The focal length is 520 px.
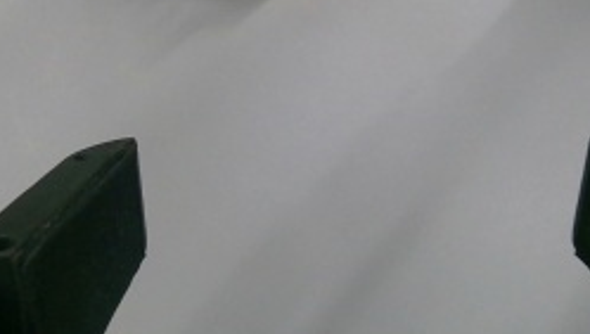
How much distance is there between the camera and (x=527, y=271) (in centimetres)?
18.9

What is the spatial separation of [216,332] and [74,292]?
0.124 metres

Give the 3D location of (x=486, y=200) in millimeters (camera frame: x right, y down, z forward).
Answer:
(76, 13, 202)

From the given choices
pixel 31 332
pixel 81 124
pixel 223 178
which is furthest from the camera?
pixel 81 124

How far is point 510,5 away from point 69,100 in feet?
0.719

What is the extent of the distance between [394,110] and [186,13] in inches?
4.81

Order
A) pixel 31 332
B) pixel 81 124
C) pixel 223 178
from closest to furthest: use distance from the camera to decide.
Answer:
1. pixel 31 332
2. pixel 223 178
3. pixel 81 124

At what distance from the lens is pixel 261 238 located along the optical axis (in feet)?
0.676

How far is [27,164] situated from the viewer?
23.5 centimetres

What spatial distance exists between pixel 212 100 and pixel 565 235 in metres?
0.158

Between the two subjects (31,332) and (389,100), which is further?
(389,100)

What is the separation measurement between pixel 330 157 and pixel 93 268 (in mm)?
147

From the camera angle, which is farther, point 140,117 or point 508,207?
point 140,117

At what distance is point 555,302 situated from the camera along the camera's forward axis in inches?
7.20

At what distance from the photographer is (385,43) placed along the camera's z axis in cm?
24.2

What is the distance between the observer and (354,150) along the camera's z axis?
21.9cm

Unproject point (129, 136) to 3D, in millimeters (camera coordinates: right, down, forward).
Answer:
(-76, -14, 235)

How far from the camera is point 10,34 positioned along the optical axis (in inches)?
10.79

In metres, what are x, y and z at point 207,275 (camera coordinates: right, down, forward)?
(-0.034, 0.042, 0.202)

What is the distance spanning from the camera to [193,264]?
205 millimetres

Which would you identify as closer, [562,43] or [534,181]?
[534,181]

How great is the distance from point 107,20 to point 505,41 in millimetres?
202

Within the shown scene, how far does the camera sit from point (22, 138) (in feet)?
0.792
